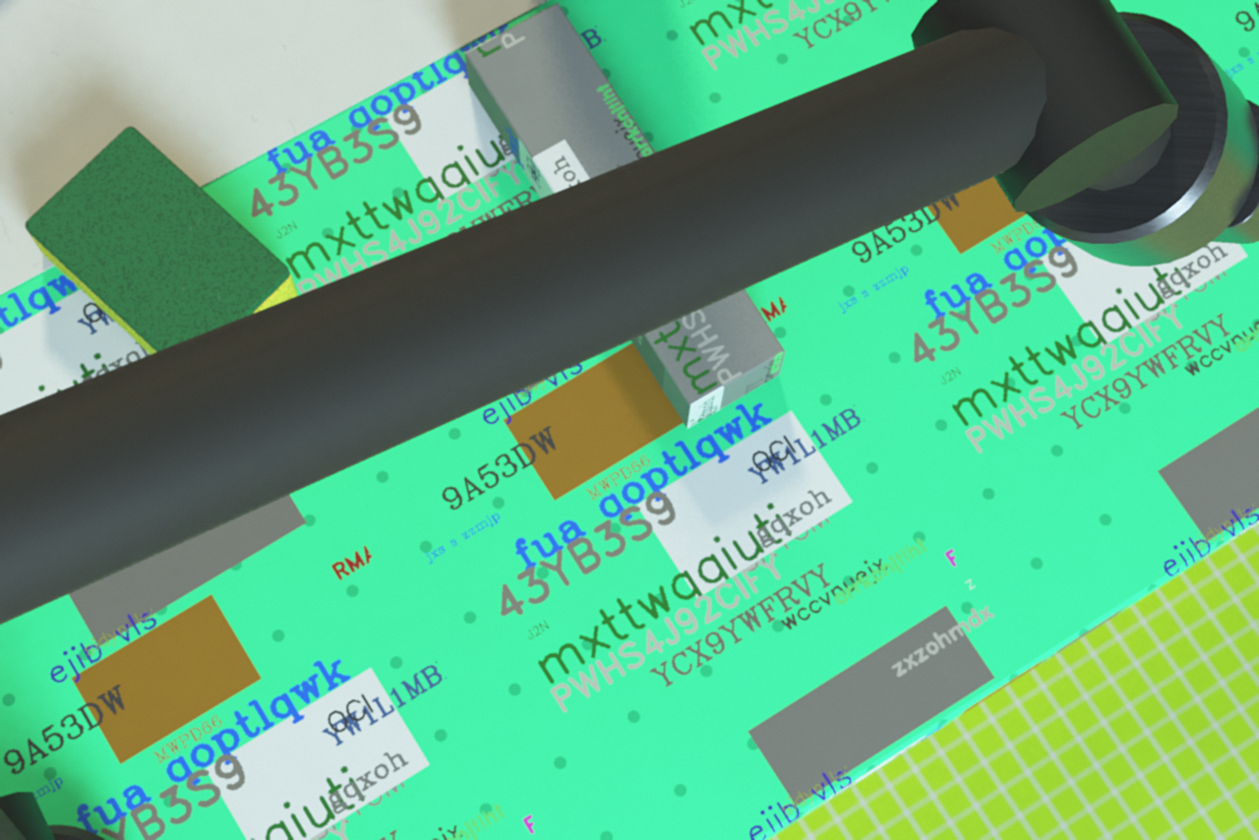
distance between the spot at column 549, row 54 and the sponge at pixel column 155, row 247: 7.6 in
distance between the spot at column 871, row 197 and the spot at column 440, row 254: 4.9 in
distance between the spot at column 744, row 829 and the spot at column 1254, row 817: 33.5 in
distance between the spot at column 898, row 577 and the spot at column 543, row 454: 6.4 in
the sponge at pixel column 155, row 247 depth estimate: 39.5 in
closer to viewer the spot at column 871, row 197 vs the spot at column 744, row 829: the spot at column 871, row 197
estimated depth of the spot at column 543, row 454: 40.1 in
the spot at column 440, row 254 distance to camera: 21.5 in
